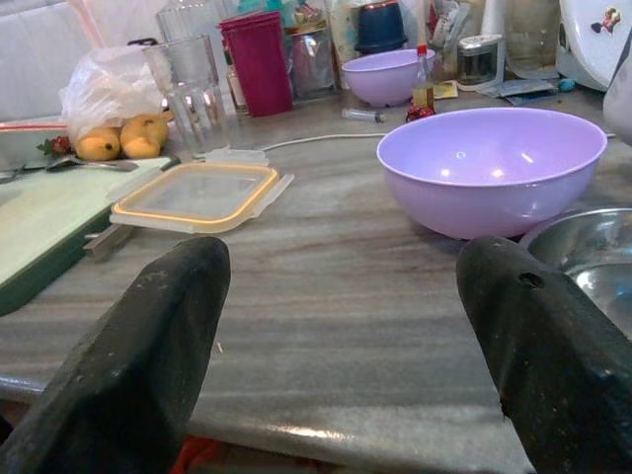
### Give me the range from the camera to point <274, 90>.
Roughly 0.680 meters.

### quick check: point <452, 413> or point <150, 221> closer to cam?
Point <452, 413>.

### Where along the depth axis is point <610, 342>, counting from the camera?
Roughly 0.057 meters.

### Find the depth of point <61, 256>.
Roughly 0.349 meters.

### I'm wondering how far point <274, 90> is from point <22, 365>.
Roughly 0.552 meters.

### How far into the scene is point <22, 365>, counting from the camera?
Roughly 0.259 meters.

